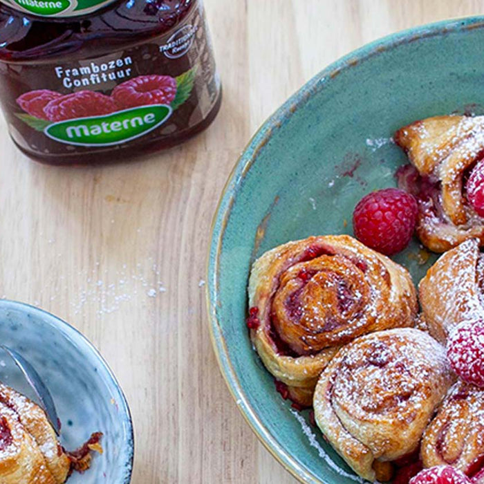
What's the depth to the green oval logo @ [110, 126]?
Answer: 55.1 cm
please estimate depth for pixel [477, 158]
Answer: 52.1 cm
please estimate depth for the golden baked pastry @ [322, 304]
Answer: 49.6 cm
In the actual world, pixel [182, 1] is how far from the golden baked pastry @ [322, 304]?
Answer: 12.6 cm
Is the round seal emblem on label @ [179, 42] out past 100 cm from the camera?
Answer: no
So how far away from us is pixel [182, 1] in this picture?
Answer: 51.4 cm
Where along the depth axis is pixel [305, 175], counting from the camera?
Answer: 54.7 cm
